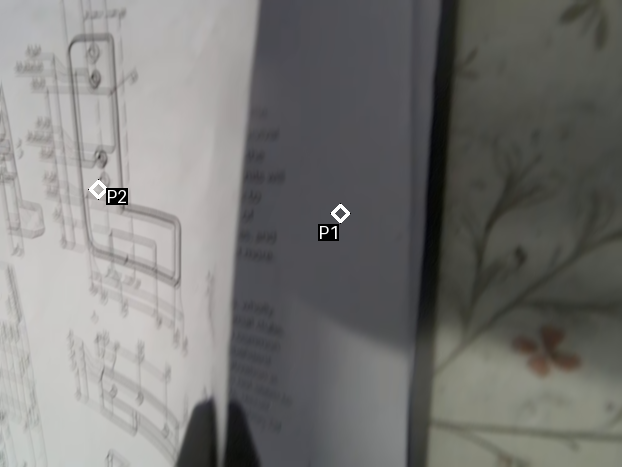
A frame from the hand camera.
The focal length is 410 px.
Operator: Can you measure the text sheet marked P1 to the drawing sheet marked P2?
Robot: 3.3 inches
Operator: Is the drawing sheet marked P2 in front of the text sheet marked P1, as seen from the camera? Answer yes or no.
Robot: no
